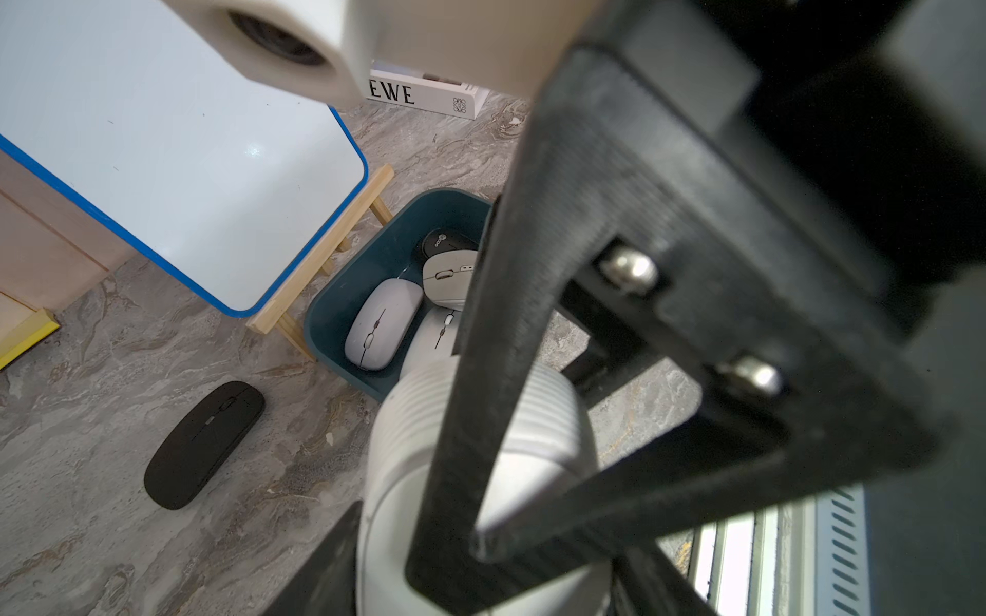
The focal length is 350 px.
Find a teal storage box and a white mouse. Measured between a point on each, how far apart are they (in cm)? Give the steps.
Teal storage box: pixel (450, 208), depth ≈ 42.6 cm
White mouse: pixel (385, 317), depth ≈ 36.6 cm
Difference in the image plane ≈ 14.0 cm
Depth difference = 42.6 - 36.6 = 6.0 cm
Distance = √(difference in the image plane² + depth difference²) = √(14.0² + 6.0²) = 15.2 cm
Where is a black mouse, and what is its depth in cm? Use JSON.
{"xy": [207, 435], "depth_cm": 31.7}
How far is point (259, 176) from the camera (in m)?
0.290
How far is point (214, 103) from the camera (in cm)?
25.8
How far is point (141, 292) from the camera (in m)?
0.414
